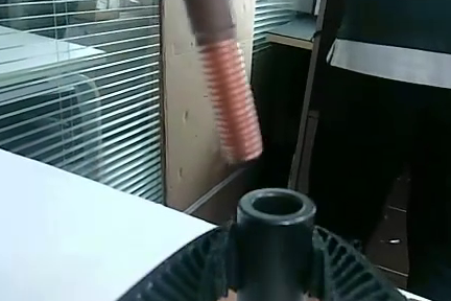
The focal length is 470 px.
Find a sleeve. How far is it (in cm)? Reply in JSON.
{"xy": [276, 231], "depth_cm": 12.7}
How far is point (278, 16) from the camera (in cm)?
156.0
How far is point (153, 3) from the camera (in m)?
1.028
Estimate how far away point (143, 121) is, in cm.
111.2
